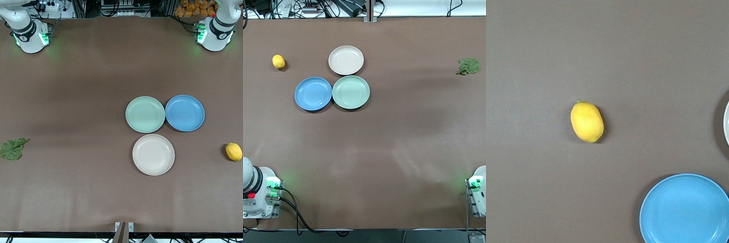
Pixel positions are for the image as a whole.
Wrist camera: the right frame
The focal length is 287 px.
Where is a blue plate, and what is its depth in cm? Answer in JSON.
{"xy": [686, 218], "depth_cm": 62.5}
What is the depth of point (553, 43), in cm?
61.5
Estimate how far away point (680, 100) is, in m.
0.612
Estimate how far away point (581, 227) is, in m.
0.644
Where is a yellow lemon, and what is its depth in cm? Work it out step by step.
Pixel: (587, 121)
Opposite edges: (587, 102), (587, 142)
Span in pixels = 142 − 102 = 40 px
True span ≈ 7.9 cm
Distance from the camera = focal length × true span / span in pixels = 287 × 7.9 / 40 = 56.7 cm
